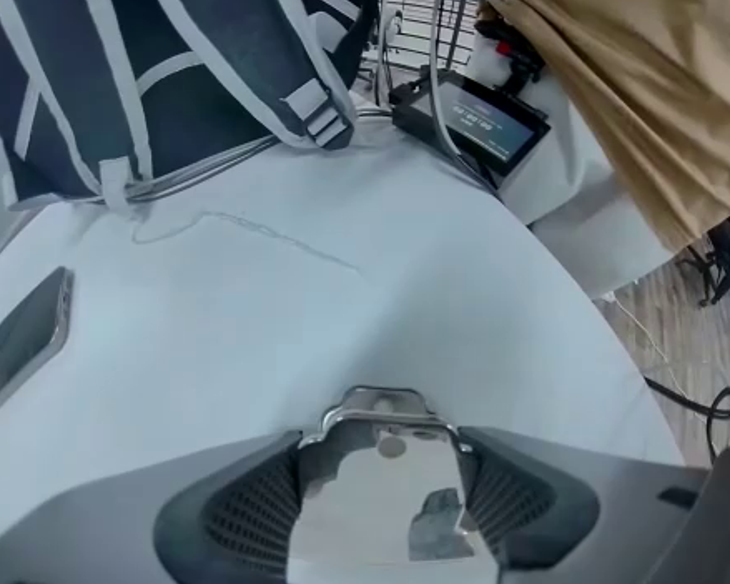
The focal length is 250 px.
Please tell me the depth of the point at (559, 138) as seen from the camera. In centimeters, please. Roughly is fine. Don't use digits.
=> Nineteen centimetres.
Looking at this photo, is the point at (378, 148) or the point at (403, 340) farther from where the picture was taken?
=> The point at (378, 148).
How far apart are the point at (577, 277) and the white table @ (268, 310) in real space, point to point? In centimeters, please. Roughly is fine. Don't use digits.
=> Thirty-six centimetres.
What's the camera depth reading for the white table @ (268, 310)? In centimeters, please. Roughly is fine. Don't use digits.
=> Fourteen centimetres.
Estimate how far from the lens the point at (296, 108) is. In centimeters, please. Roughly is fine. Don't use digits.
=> Seventeen centimetres.
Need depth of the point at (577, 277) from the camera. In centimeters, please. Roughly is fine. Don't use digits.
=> Twenty-seven centimetres.
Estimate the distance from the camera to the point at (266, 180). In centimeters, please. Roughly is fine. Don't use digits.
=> Nineteen centimetres.
